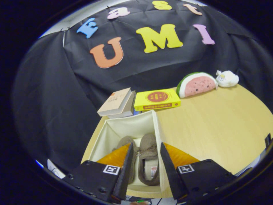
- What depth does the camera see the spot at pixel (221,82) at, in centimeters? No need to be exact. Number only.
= 41
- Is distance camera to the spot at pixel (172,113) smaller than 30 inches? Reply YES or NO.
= YES
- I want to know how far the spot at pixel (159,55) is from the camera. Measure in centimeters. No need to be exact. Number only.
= 67
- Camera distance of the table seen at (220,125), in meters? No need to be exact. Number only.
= 0.25
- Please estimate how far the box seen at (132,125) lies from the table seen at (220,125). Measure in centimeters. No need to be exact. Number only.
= 36
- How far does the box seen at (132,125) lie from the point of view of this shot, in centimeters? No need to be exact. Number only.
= 31
